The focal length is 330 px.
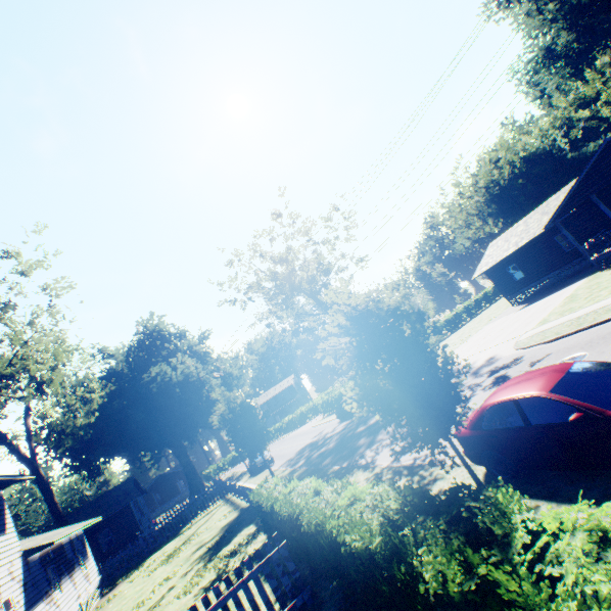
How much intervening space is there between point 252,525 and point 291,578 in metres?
8.26

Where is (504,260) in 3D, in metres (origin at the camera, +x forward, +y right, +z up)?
(31.65, 19.28, 4.42)

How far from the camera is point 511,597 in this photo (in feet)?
8.58

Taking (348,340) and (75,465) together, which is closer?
(348,340)

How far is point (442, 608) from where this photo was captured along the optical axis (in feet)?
12.8

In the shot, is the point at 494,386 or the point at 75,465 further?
the point at 75,465

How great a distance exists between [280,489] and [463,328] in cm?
3870

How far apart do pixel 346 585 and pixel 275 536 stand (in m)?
1.85

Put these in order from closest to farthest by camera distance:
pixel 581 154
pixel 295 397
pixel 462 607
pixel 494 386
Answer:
pixel 462 607, pixel 494 386, pixel 581 154, pixel 295 397

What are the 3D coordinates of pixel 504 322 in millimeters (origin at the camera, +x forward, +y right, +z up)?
(27040, 16452, -1390)

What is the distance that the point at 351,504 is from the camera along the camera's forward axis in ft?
21.7

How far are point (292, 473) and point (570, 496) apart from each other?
18496mm

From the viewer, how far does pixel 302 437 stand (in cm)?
3769

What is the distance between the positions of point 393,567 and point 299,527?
4331 mm

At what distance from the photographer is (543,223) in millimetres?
28067

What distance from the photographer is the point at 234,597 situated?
265 inches

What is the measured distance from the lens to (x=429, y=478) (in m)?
9.06

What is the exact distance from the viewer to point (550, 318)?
18.5 metres

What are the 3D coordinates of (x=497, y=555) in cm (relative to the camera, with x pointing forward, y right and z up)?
(297, 173, -226)

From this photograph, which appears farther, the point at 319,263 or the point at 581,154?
the point at 581,154

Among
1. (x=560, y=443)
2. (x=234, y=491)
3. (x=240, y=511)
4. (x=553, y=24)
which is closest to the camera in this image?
(x=560, y=443)

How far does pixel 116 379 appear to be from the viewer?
47901mm

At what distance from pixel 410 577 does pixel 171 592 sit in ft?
49.5
